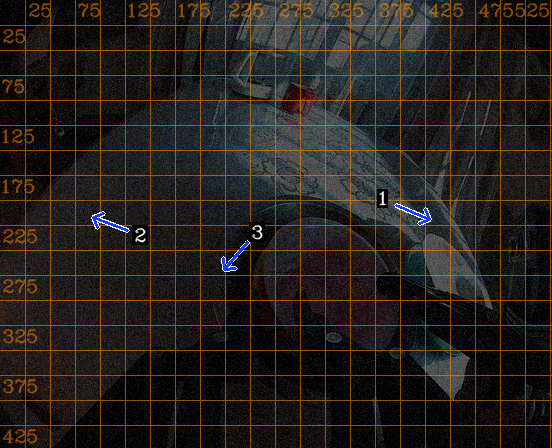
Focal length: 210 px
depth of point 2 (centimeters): 16.5
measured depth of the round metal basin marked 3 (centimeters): 12.8
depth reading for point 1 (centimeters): 43.4
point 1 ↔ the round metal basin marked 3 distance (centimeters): 53.3
